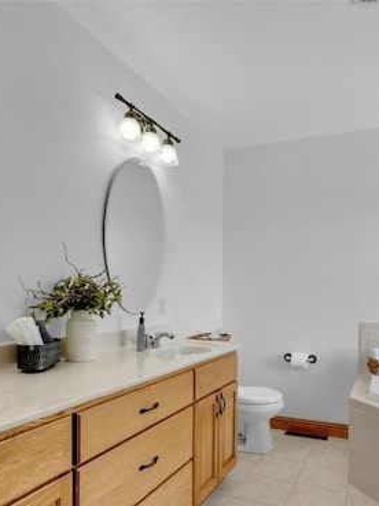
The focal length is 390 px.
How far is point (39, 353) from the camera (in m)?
1.414
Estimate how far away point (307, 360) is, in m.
3.172
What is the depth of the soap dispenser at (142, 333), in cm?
205.3
